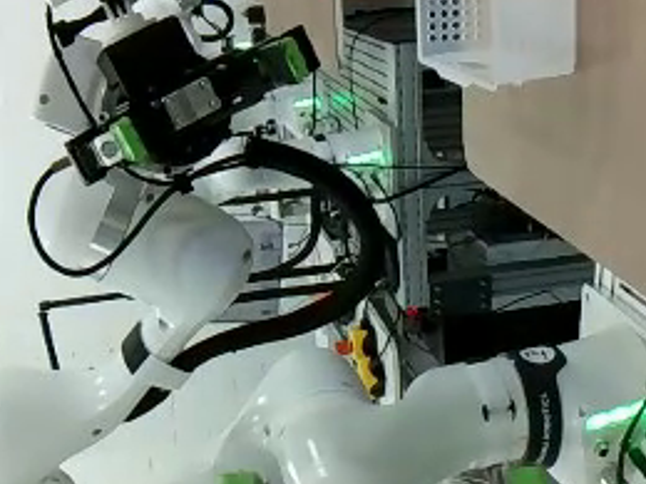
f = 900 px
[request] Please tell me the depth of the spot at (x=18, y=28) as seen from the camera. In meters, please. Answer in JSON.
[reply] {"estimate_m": 4.030}
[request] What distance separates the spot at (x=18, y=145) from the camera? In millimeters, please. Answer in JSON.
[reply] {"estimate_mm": 4215}
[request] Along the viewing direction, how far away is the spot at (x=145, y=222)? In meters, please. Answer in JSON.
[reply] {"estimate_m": 0.653}
